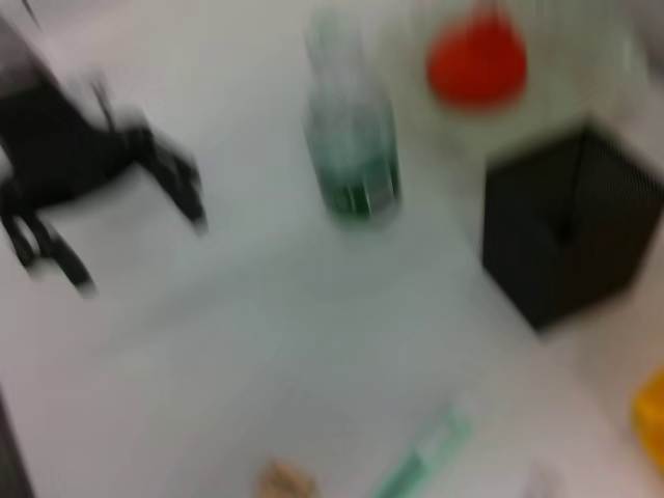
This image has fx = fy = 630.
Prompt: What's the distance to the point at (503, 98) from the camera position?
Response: About 57.0 centimetres.

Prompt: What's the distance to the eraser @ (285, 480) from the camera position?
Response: About 38.6 centimetres.

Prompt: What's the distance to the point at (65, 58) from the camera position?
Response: About 78.8 centimetres.

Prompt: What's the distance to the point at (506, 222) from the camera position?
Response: About 39.1 centimetres.

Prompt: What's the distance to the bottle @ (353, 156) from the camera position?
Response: About 44.7 centimetres.

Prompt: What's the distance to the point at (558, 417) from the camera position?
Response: About 38.4 centimetres.

